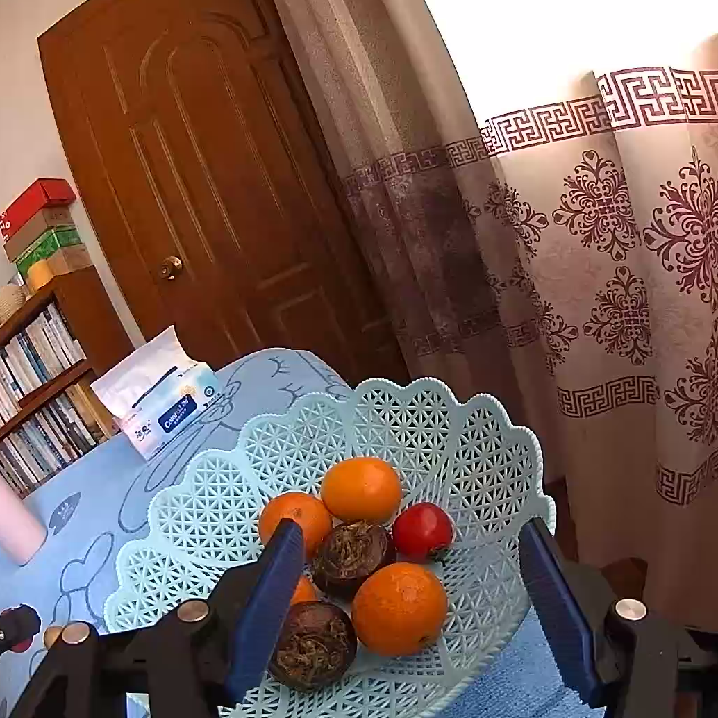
What gripper opening do I need for the red tomato seen at [421, 529]? I need it in centimeters. Leave out the unit.
2.8

Identify whichever of the red tomato seen at [421, 529] and the orange seen at [398, 611] lies farther from the camera.
red tomato

Tell me: the pale blue lattice fruit basket or the brown round fruit seen at [317, 645], which is nearer the camera?
brown round fruit

Using depth, how far is the orange seen at [398, 611] from the red tomato seen at [421, 529]? I need it in centimeters. Leave out the unit.
5.2

what is distance between the brown round fruit seen at [317, 645] and the pale blue lattice fruit basket seen at [460, 457]
I need it in centimeters. Leave out the unit.
11.8

